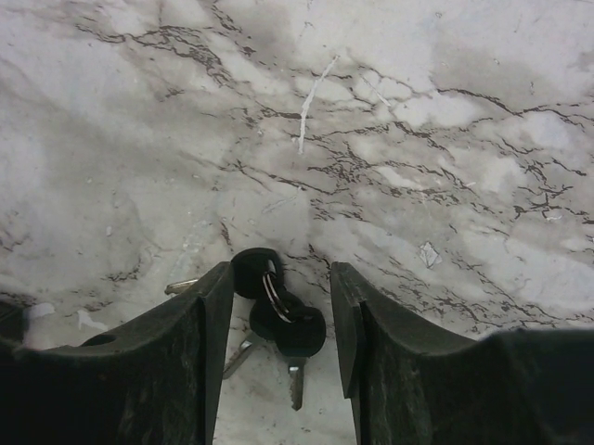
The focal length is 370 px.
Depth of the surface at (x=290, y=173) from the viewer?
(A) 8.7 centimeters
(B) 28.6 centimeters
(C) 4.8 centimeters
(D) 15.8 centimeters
(D) 15.8 centimeters
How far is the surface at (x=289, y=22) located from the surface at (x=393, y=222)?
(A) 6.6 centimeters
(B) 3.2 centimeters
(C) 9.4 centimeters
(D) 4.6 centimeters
(C) 9.4 centimeters
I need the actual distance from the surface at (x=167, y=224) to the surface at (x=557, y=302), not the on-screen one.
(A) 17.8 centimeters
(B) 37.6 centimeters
(A) 17.8 centimeters
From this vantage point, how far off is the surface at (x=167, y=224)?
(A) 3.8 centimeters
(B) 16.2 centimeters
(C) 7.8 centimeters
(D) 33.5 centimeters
(B) 16.2 centimeters
